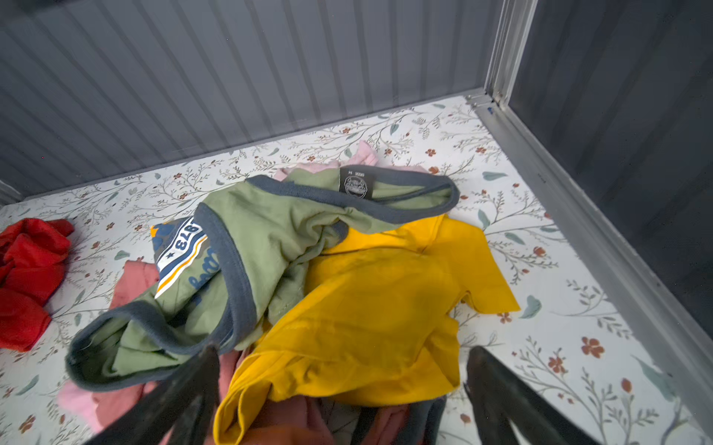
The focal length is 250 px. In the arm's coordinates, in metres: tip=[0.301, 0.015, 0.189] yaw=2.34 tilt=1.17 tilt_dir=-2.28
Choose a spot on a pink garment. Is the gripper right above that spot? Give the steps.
Pink garment: pixel (365, 156)
Going straight down, the gripper lands at: (376, 399)
Error right in the picture ≈ 0.009 m, after correcting for the viewing angle (in raw pixels, the point is left of the landing spot)
Error up in the picture ≈ 0.281 m
Picture right, in the arm's axes = (cos(yaw), sin(yaw)) = (cos(2.34), sin(2.34)) = (-0.696, 0.718)
Picture up, in the arm's axes = (-sin(yaw), cos(yaw)) = (-0.718, -0.696)
Move = error right · picture right + error up · picture up = 0.009 · (-0.696, 0.718) + 0.281 · (-0.718, -0.696) = (-0.208, -0.189) m
Goal = tip + move = (0.301, 0.015) + (-0.208, -0.189) = (0.093, -0.174) m
Distance to move = √((-0.208)² + (-0.189)²) = 0.281 m
Lined up (within 0.02 m)? 0.281 ≥ 0.02, so no
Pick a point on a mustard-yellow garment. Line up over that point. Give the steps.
Mustard-yellow garment: pixel (365, 346)
Going straight down, the gripper lands at: (376, 399)
Error right in the picture ≈ 0.000 m
Error up in the picture ≈ 0.023 m
Picture right, in the arm's axes = (cos(yaw), sin(yaw)) = (cos(2.34), sin(2.34)) = (-0.696, 0.718)
Picture up, in the arm's axes = (-sin(yaw), cos(yaw)) = (-0.718, -0.696)
Move = error right · picture right + error up · picture up = 0.000 · (-0.696, 0.718) + 0.023 · (-0.718, -0.696) = (-0.017, -0.016) m
Goal = tip + move = (0.301, 0.015) + (-0.017, -0.016) = (0.284, -0.001) m
Distance to move = √((-0.017)² + (-0.016)²) = 0.023 m
Lined up to begin with (within 0.02 m)? 0.023 ≥ 0.02, so no
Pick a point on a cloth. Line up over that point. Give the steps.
Cloth: pixel (268, 223)
Going straight down, the gripper lands at: (376, 399)
Error right in the picture ≈ -0.067 m
Error up in the picture ≈ 0.104 m
Picture right, in the arm's axes = (cos(yaw), sin(yaw)) = (cos(2.34), sin(2.34)) = (-0.696, 0.718)
Picture up, in the arm's axes = (-sin(yaw), cos(yaw)) = (-0.718, -0.696)
Move = error right · picture right + error up · picture up = -0.067 · (-0.696, 0.718) + 0.104 · (-0.718, -0.696) = (-0.028, -0.120) m
Goal = tip + move = (0.301, 0.015) + (-0.028, -0.120) = (0.273, -0.105) m
Distance to move = √((-0.028)² + (-0.120)²) = 0.123 m
Lined up to begin with (within 0.02 m)? 0.123 ≥ 0.02, so no
